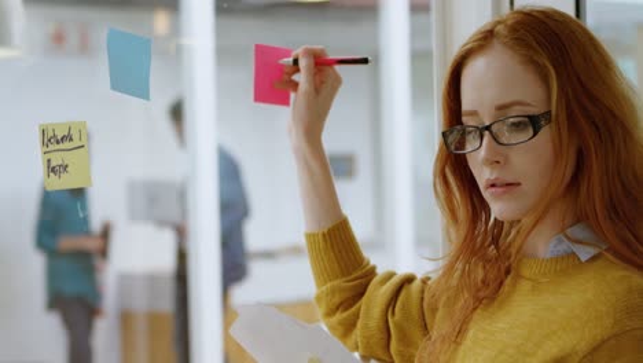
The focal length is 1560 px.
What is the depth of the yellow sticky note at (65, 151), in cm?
175.6
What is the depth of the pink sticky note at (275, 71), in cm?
194.5
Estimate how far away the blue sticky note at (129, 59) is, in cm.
180.0
